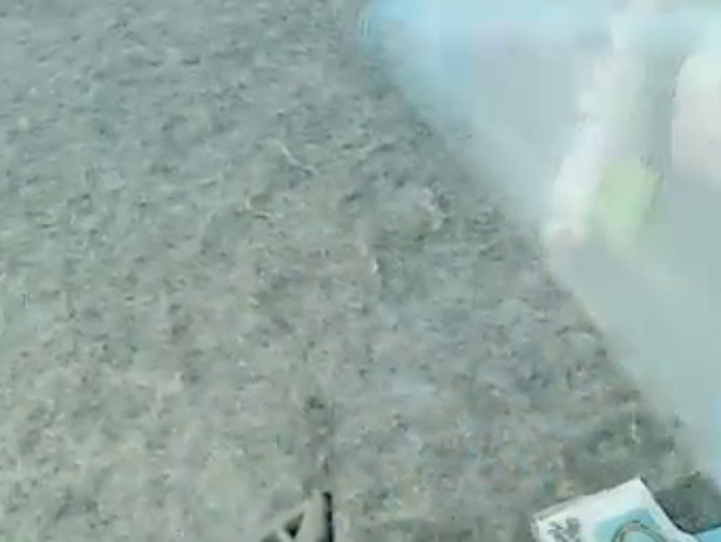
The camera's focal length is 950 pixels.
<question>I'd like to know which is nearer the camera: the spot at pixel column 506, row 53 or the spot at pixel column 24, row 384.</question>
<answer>the spot at pixel column 24, row 384</answer>
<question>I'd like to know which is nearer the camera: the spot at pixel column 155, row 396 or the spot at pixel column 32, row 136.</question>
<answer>the spot at pixel column 155, row 396</answer>
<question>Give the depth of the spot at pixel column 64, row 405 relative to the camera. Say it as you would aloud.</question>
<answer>twenty-four centimetres</answer>
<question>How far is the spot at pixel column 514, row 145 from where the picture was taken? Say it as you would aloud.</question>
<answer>twenty-seven centimetres</answer>
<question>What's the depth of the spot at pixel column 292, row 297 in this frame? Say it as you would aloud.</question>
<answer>twenty-five centimetres</answer>
